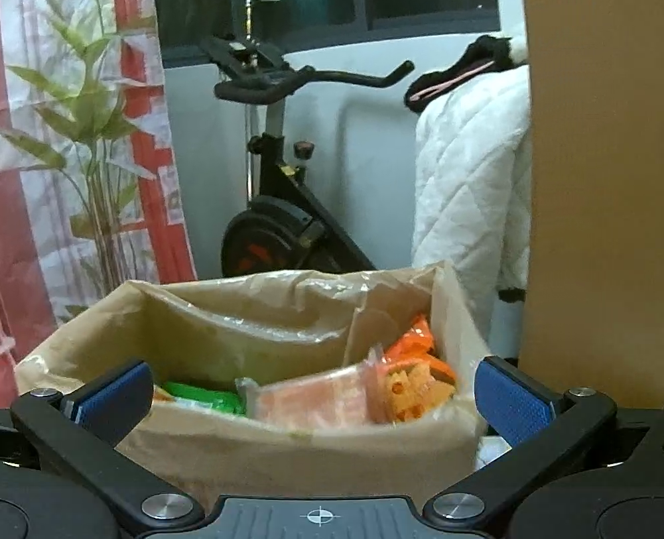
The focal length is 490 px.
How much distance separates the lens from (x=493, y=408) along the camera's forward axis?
0.114 m

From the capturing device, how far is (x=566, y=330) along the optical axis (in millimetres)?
610

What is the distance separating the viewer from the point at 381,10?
143.4 cm

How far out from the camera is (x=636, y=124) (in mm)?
467

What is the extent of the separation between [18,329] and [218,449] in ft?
3.063

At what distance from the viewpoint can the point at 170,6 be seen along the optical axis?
5.045ft

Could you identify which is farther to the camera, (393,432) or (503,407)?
(393,432)

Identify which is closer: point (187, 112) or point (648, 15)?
point (648, 15)

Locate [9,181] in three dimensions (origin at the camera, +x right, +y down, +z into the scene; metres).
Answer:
(-0.671, -0.177, 0.870)

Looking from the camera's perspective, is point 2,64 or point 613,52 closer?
point 613,52

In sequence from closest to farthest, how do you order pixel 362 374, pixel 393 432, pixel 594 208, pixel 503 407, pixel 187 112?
pixel 503 407
pixel 393 432
pixel 362 374
pixel 594 208
pixel 187 112

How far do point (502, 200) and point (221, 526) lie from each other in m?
0.761

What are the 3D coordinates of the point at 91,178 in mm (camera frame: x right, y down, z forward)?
(-541, -202, 1018)

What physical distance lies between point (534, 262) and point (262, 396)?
1.414ft

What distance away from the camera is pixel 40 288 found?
3.184ft

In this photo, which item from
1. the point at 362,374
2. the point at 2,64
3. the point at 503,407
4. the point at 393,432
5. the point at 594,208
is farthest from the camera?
the point at 2,64

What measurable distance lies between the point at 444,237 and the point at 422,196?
0.366 ft

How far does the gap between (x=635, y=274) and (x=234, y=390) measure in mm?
482

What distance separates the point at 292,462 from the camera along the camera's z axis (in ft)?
0.817

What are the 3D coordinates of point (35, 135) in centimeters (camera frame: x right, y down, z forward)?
(-62.7, -27.9, 89.2)

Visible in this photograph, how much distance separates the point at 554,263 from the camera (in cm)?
59.1

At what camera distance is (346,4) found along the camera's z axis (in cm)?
151.1
